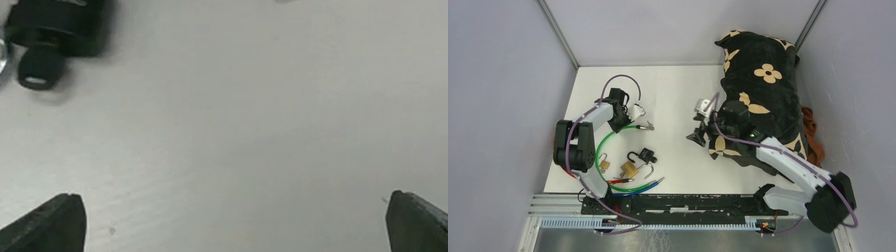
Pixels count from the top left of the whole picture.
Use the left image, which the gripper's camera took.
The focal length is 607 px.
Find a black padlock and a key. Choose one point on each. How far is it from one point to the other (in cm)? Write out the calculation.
Black padlock: at (60, 8), depth ~ 35.1 cm
Key: at (41, 69), depth ~ 34.8 cm
Gap in the image plane ~ 3.7 cm
Depth gap = 35.1 - 34.8 = 0.3 cm
Total distance = sqrt(gap in the image plane**2 + depth gap**2) = sqrt(3.7**2 + 0.3**2) = 3.7 cm
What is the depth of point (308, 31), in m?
0.387
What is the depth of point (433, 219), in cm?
12.2
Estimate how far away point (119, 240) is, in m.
0.336
